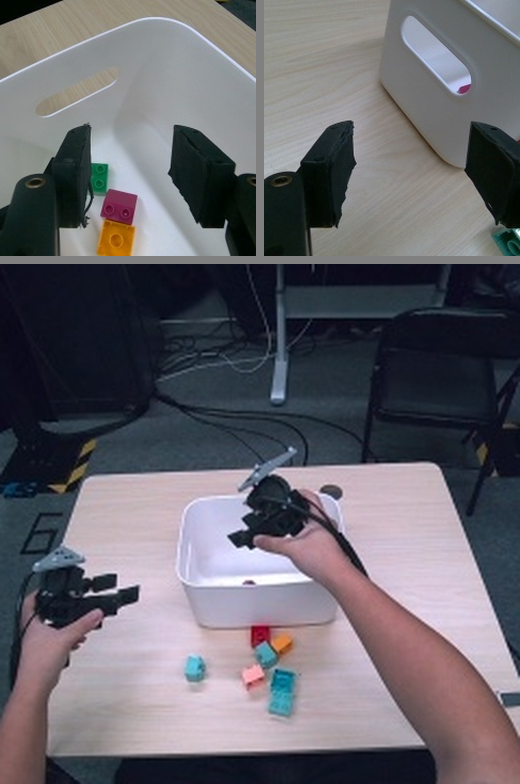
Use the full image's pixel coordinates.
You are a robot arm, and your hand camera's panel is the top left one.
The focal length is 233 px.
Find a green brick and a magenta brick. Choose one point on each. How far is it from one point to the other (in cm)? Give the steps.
Green brick: at (99, 177), depth ≈ 24.7 cm
Magenta brick: at (118, 205), depth ≈ 22.6 cm
Difference in the image plane ≈ 3.0 cm
Depth difference = 24.7 − 22.6 = 2.1 cm
Distance = √(difference in the image plane² + depth difference²) = √(3.0² + 2.1²) = 3.7 cm
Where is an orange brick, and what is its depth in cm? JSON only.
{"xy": [115, 240], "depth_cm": 22.0}
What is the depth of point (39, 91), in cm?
18.0
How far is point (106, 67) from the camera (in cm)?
20.0
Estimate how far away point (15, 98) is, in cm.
17.2
